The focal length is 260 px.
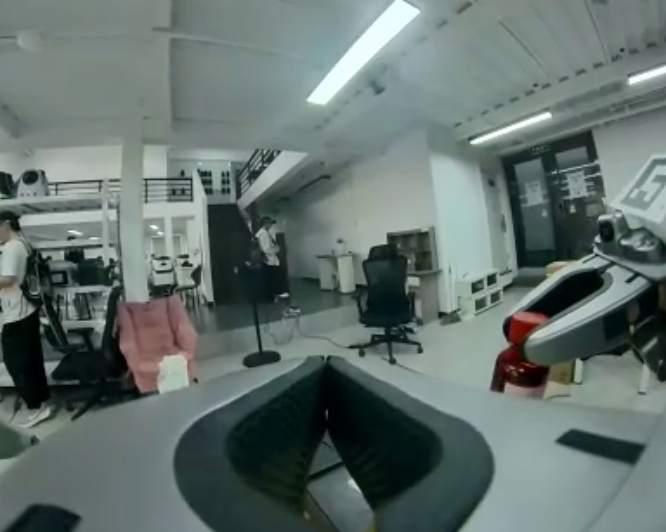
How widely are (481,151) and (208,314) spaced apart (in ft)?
18.250

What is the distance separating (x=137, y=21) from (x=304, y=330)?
3687mm

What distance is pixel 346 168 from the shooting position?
482.4 centimetres

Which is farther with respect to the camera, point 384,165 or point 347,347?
point 384,165

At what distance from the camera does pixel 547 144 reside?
387.0 centimetres

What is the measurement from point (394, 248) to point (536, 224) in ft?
11.917

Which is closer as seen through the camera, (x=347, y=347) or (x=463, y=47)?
(x=463, y=47)

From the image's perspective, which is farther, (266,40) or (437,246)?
(437,246)

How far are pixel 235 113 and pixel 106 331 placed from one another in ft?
8.558

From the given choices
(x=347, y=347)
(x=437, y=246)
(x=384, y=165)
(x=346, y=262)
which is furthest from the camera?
(x=346, y=262)

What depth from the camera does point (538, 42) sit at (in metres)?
1.576

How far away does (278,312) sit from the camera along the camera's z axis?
3.793 m

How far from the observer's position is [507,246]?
184.93 inches

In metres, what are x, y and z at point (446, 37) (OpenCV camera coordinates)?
(0.964, -1.835, 1.572)

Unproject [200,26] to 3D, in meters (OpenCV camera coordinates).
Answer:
(-0.969, -1.711, 1.300)

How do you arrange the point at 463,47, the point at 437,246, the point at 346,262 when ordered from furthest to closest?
the point at 346,262, the point at 437,246, the point at 463,47

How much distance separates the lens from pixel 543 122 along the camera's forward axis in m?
3.216

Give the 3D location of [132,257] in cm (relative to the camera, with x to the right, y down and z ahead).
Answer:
(-210.9, -3.3, 236.8)

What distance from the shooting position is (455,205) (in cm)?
371.5

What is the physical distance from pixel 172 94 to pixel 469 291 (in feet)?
14.367

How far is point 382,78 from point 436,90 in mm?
834

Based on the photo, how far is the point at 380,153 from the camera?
4.049m

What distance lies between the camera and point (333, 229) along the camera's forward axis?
5.398 m
